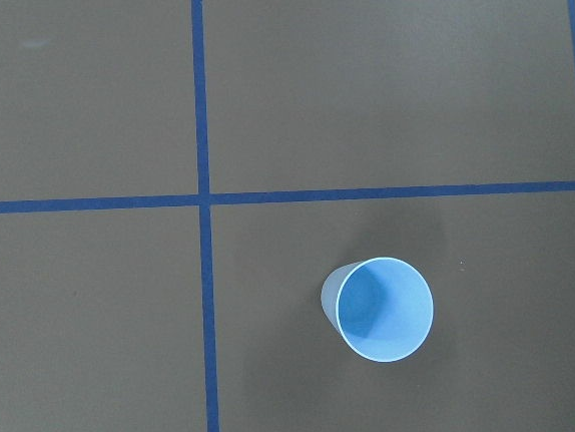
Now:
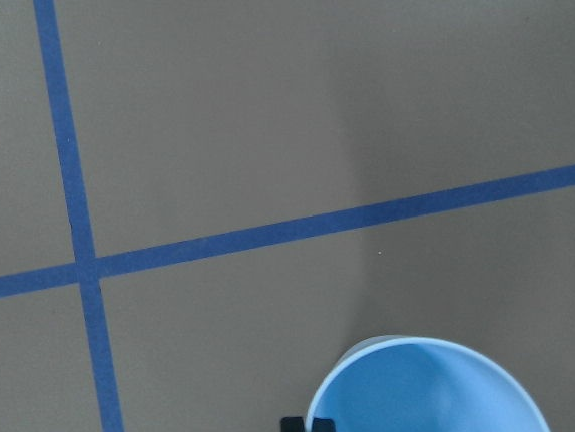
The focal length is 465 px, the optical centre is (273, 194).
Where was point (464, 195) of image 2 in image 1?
[399, 191]
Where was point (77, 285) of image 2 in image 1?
[198, 206]
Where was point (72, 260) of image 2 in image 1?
[197, 193]
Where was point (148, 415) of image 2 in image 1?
[226, 280]
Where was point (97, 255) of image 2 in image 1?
[210, 192]
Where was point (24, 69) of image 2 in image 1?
[184, 87]
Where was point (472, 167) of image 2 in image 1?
[405, 178]
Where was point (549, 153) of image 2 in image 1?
[442, 177]
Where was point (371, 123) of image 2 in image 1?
[359, 147]
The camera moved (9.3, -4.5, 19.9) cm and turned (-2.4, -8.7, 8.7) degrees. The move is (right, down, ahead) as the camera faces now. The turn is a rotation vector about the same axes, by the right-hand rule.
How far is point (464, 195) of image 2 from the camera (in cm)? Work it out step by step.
Same point in image 1: (399, 191)
Lens distortion: small
Corrected for the turn = (399, 191) rotated by (2.4, 8.7, -8.7) degrees = (475, 145)
Shift in y = 145 − 195 = -50 px
Pixels from centre = 145 − 194 = -49 px
Depth = (focal length × move down − pixels from centre × move ahead) ÷ shift = (465 × (-4.5) − (-49) × 19.9) ÷ (-50) = (-2092.5 − (-975.1)) ÷ (-50) = -1117.4 ÷ (-50) = 22.3 cm
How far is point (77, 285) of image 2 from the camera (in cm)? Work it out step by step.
Same point in image 1: (198, 206)
Lens distortion: small
Corrected for the turn = (198, 206) rotated by (2.4, 8.7, -8.7) degrees = (270, 192)
Shift in x = 270 − 77 = 193 px
Pixels from centre = 270 − 273 = -3 px
Depth = (focal length × move right − pixels from centre × move ahead) ÷ shift = (465 × 9.3 − (-3) × 19.9) ÷ 193 = (4324.5 − (-59.7)) ÷ 193 = 4384.2 ÷ 193 = 22.7 cm
